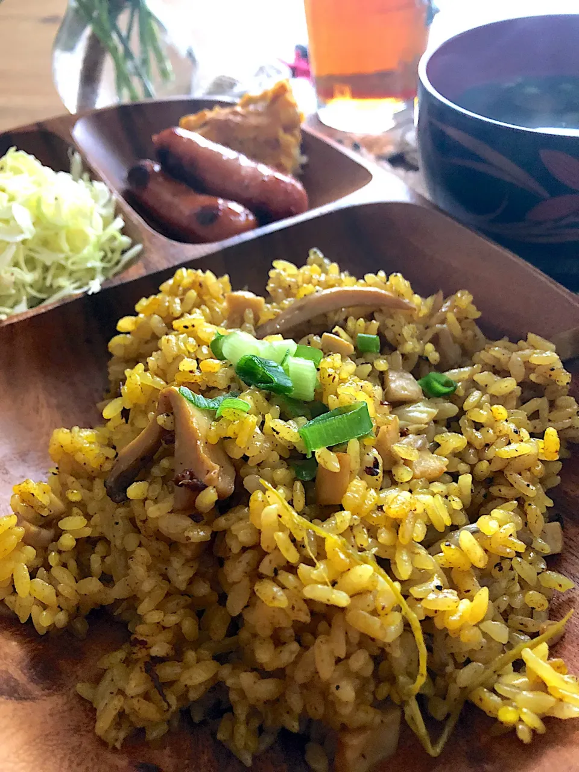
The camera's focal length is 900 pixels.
The depth of the grilled sausage located at 228,174 is 13 inches.
From the viewpoint of this photo, the sliced mushroom located at 331,305 is 11 inches away.
In camera coordinates, the chopped green onion located at 336,427 has a depth of 9 inches.
